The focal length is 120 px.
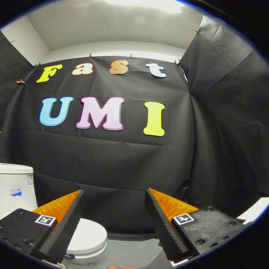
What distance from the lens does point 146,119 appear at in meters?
0.95

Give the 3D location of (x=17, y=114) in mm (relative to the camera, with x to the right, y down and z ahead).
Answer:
(-1278, -286, 879)

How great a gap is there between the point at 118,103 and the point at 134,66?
0.66 meters

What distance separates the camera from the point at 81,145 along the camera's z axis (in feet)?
2.73

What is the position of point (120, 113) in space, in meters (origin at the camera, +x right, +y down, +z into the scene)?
(-0.107, -0.192, 0.950)

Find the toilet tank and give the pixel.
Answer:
(5, 188)

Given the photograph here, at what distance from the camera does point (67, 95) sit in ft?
3.27

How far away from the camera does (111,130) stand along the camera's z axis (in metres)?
0.89

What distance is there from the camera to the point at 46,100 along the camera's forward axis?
0.97 m

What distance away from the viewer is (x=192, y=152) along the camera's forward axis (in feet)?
2.87

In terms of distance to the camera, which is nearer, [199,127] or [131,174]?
[131,174]

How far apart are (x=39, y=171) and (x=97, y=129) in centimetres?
62.9

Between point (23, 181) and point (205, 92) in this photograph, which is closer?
point (23, 181)

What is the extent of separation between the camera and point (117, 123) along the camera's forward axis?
0.92 meters

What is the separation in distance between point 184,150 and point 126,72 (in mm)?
1043

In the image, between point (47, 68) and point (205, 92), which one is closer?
point (205, 92)

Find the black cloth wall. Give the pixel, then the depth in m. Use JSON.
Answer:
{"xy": [106, 168], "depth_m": 0.791}

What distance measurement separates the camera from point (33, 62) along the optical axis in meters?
1.22

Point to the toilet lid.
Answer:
(89, 236)

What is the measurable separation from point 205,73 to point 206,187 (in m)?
1.03
